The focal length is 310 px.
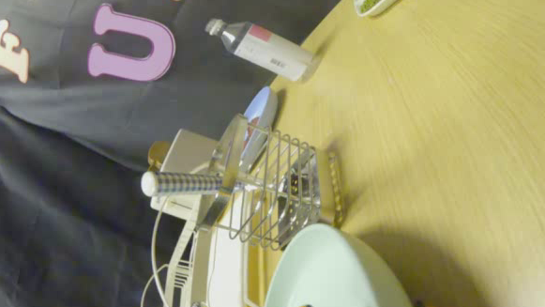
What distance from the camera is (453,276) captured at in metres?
0.12

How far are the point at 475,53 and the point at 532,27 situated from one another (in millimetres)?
49

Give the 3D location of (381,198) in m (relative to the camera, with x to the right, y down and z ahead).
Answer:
(0.074, 0.035, 0.199)

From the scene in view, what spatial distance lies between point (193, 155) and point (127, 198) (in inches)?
21.23

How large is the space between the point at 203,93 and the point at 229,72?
11.8 cm

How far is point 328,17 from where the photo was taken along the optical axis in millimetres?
549

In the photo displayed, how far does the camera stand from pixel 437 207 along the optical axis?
0.15 metres

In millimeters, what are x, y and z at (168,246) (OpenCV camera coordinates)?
(-385, 348, 999)

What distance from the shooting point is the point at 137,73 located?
881mm

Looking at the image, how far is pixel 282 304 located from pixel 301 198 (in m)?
0.10

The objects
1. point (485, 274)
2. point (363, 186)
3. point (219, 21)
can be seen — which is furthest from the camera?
point (219, 21)

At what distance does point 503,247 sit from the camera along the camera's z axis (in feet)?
0.33

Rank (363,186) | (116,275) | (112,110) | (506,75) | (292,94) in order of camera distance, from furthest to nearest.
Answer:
1. (112,110)
2. (116,275)
3. (292,94)
4. (363,186)
5. (506,75)

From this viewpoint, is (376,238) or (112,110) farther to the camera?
(112,110)

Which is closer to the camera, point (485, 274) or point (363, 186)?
point (485, 274)

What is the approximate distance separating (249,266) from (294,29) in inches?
26.41

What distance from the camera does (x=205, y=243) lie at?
328 millimetres

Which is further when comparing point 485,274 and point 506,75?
point 506,75

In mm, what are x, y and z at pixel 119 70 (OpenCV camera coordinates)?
(-512, -309, 871)

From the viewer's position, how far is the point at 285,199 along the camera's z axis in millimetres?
231

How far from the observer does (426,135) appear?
0.600 ft

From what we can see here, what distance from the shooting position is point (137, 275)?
0.89m

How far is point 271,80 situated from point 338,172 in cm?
68.0
